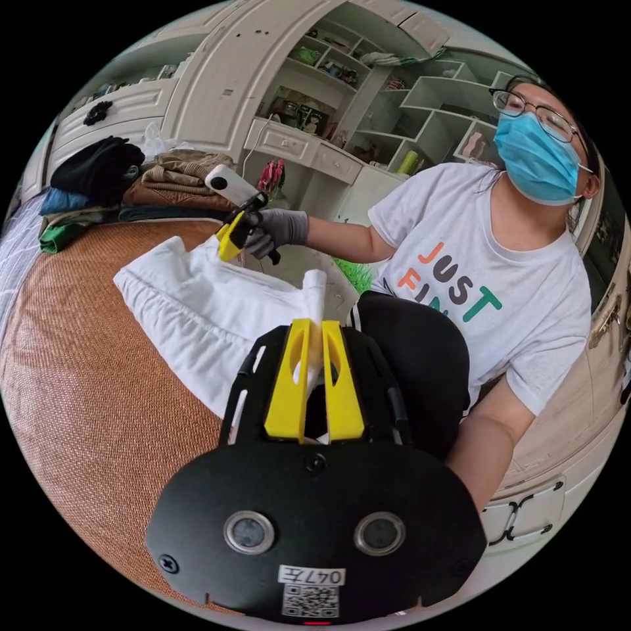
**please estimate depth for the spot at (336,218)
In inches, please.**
Seen from the camera, the spot at (336,218) lies at a depth of 102.1in.

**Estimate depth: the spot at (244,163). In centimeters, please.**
The spot at (244,163) is at a depth of 150.7cm.

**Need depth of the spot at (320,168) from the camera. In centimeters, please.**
Relative to the camera, the spot at (320,168) sits at a depth of 189.2cm.

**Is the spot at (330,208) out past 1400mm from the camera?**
yes

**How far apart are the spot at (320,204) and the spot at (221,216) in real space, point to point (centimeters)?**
Straight-line distance, the spot at (320,204) to the spot at (221,216): 257.4cm.

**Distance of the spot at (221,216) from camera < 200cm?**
yes

